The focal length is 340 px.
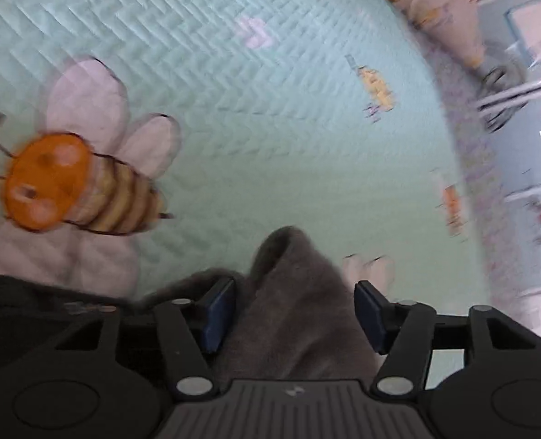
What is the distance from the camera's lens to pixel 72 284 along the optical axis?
184 millimetres

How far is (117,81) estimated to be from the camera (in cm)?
22.9

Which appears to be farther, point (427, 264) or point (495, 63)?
point (495, 63)

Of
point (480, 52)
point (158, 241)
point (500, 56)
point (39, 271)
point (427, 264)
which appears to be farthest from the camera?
point (500, 56)

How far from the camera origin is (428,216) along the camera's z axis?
21.93 inches

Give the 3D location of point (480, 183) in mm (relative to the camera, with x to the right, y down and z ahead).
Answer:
(656, -109, 921)

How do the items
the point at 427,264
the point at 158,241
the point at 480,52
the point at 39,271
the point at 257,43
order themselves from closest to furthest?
the point at 39,271 → the point at 158,241 → the point at 257,43 → the point at 427,264 → the point at 480,52

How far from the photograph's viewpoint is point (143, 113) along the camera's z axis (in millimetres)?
242

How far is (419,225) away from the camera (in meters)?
0.524

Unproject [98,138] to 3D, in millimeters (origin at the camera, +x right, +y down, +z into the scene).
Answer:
(-122, -55, 213)

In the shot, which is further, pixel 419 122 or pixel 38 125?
pixel 419 122

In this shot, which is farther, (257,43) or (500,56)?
(500,56)

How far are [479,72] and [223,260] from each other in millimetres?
2389

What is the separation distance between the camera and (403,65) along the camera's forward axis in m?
0.641

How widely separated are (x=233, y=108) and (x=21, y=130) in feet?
0.628

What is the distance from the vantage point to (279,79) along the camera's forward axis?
0.359 meters

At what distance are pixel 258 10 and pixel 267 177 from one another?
0.218m

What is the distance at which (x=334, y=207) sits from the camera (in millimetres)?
378

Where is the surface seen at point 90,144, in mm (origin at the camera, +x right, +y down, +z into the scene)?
(-125, -50, 208)

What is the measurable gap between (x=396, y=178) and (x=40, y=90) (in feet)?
1.555

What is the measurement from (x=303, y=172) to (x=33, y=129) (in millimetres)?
260

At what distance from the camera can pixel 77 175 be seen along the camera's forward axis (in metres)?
0.199

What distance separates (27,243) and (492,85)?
2495 millimetres
